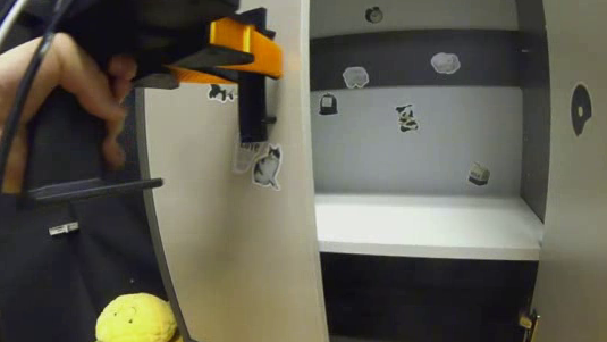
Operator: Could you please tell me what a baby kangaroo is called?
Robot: A joey.
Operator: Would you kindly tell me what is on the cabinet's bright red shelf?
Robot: The shelf is actually white rather than red, and nothing appears to be on it.
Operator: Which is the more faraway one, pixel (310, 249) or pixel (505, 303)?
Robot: pixel (505, 303)
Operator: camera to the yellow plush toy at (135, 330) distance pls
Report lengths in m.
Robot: 0.541 meters
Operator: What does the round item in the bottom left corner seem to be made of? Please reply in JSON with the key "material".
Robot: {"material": "soft plush fabric"}
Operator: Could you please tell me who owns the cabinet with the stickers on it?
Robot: I'm sorry, but the photo doesn't show who owns the cabinet.
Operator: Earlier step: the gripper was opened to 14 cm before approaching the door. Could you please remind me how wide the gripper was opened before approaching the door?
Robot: The gripper was opened to 14 cm before approaching the door.
